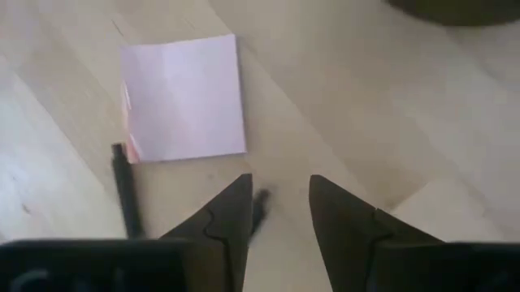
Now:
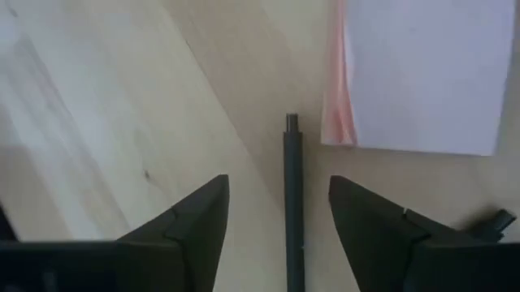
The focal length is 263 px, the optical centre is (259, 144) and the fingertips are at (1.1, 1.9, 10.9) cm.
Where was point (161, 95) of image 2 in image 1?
[28, 143]
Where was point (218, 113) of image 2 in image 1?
[69, 150]
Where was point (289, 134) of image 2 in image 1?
[116, 158]
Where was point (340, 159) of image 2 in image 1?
[158, 173]
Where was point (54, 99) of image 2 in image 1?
out of view
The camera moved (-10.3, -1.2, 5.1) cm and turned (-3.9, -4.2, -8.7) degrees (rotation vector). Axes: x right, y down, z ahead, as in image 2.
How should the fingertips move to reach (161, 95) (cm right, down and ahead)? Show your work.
In image 1: (28, 143)
Lens distortion: small
With the camera's turn undone = (28, 143) rotated by (3.9, 4.2, 8.7) degrees = (63, 94)
Parallax in x = 63 - 161 = -98 px
Pixels from centre = 63 - 259 = -196 px
Depth = (focal length × move right - pixels from centre × move ahead) / parallax = (263 × (-10.3) - (-196) × 5.1) / (-98) = (-2708.9 - (-999.6)) / (-98) = -1709.3 / (-98) = 17.4 cm
Right of the camera = (x - centre x) × depth / focal length = (161 - 259) × 17.4 / 263 = -6.5 cm
Down from the camera = (y - centre y) × depth / focal length = (95 - 144) × 17.4 / 263 = -3.2 cm
Offset = (right, down, depth) - fingertips = (-6.5, -3.2, 17.4) - (1.1, 1.9, 10.9) = (-7.6, -5.1, 6.5) cm
Would the fingertips close on that exact spot? no
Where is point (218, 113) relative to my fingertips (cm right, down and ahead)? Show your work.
In image 1: (69, 150)
Lens distortion: small
With the camera's turn undone = (69, 150) rotated by (3.9, 4.2, 8.7) degrees = (99, 106)
Parallax in x = 99 - 218 = -119 px
Pixels from centre = 99 - 259 = -160 px
Depth = (focal length × move right - pixels from centre × move ahead) / parallax = (263 × (-10.3) - (-160) × 5.1) / (-119) = (-2708.9 - (-816)) / (-119) = -1892.9 / (-119) = 15.9 cm
Right of the camera = (x - centre x) × depth / focal length = (218 - 259) × 15.9 / 263 = -2.5 cm
Down from the camera = (y - centre y) × depth / focal length = (113 - 144) × 15.9 / 263 = -1.9 cm
Offset = (right, down, depth) - fingertips = (-2.5, -1.9, 15.9) - (1.1, 1.9, 10.9) = (-3.6, -3.8, 5.0) cm
Would the fingertips close on that exact spot? no
